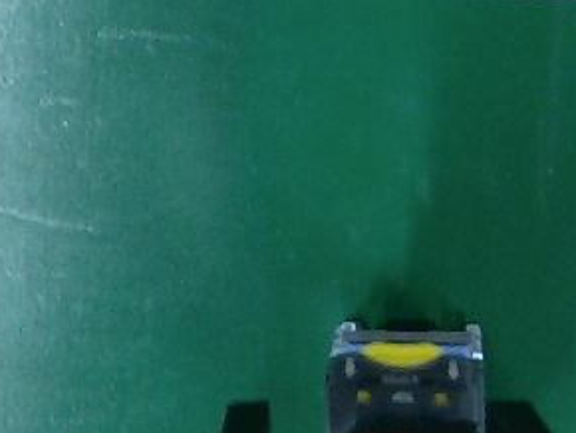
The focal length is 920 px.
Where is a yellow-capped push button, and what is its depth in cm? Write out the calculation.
Position in the image: (390, 354)
Opposite edges: (366, 355), (439, 355)
Apparent span = 439 - 366 = 73 px
True span ~ 1.3 cm
Depth = focal length * true span / apparent span = 920 * 1.3 / 73 = 16.4 cm
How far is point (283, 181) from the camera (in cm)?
19.3
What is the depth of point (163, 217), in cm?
19.5
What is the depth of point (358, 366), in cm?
16.6
